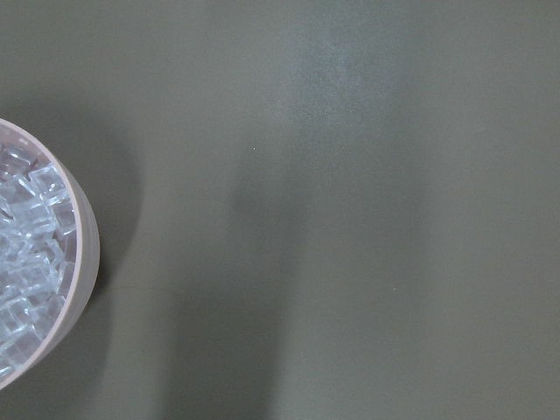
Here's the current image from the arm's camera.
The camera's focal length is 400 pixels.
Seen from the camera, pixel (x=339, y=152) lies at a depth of 14 in.
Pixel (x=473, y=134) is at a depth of 14 in.
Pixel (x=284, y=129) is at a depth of 15 in.
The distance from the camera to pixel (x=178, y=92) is 15 in.
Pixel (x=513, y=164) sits 14 in from the camera.
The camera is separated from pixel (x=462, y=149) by 14 in.
